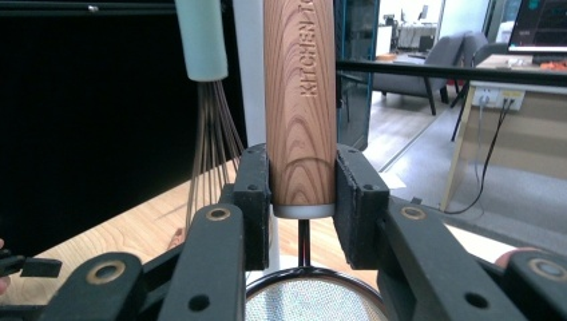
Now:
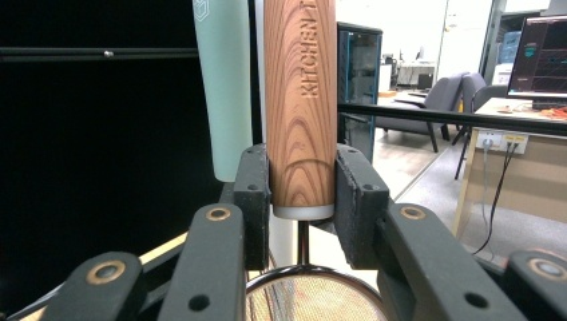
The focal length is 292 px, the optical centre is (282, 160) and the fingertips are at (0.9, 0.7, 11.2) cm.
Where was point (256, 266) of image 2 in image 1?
[207, 97]
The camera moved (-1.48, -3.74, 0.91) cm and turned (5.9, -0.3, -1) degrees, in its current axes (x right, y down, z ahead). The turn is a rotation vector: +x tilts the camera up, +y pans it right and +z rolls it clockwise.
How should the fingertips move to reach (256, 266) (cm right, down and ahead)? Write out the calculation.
Match in image 1: (207, 97)
Lens distortion: small
Corrected for the turn = (207, 97) rotated by (-5.9, 0.3, 1) degrees = (211, 127)
Disparity in y = 127 − 266 = -139 px
Pixels from centre = 127 − 160 = -33 px
Depth = (focal length × move down − pixels from centre × move ahead) ÷ disparity = (292 × (-3.74) − (-33) × 0.91) ÷ (-139) = (-1092.08 − (-30.03)) ÷ (-139) = -1062.05 ÷ (-139) = 7.6 cm
Right of the camera = (x − centre x) × depth ÷ focal length = (256 − 282) × 7.6 ÷ 292 = -0.7 cm
Down from the camera = (y − centre y) × depth ÷ focal length = (266 − 160) × 7.6 ÷ 292 = 2.8 cm
From the fingertips = (right, down, depth) − fingertips = (-0.7, 2.8, 7.6) − (0.9, 0.7, 11.2) = (-1.6, 2.1, -3.6) cm
If I closed now, would that point be between the fingertips? maybe
